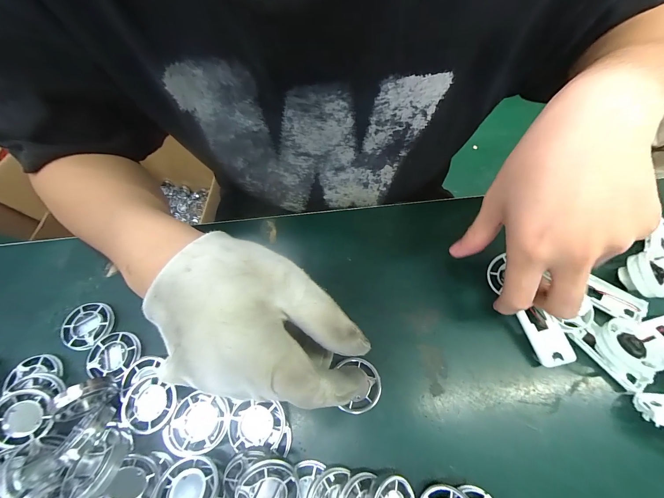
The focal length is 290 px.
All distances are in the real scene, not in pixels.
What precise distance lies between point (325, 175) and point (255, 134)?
3.56 inches

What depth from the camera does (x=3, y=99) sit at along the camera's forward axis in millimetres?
231

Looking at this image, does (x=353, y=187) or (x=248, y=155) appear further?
(x=353, y=187)

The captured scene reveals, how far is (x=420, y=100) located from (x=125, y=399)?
1.108 feet

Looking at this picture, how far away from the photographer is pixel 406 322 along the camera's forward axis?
0.896 feet

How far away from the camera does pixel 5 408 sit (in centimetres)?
20.6

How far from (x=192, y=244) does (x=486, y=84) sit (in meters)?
0.28

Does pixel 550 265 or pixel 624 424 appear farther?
pixel 624 424

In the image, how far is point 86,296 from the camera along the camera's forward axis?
0.27 meters

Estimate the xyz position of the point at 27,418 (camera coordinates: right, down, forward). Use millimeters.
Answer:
(-218, 121, 210)

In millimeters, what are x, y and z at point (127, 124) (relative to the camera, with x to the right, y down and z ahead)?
(-194, -118, 277)

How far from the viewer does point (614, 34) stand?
0.773 ft

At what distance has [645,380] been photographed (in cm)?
22.8

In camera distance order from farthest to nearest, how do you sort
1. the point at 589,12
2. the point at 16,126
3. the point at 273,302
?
the point at 16,126
the point at 589,12
the point at 273,302

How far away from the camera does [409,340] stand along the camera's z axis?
0.27 metres

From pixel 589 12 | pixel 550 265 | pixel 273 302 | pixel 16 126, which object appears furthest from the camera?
pixel 16 126

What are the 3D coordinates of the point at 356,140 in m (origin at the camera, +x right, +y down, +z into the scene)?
(0.026, -0.114, 0.309)

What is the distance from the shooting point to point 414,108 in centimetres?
27.2

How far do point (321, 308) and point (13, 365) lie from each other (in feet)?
0.88

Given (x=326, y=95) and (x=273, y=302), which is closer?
(x=273, y=302)

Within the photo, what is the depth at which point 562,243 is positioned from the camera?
174mm

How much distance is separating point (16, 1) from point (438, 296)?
364 mm

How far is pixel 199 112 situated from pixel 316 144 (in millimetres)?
116
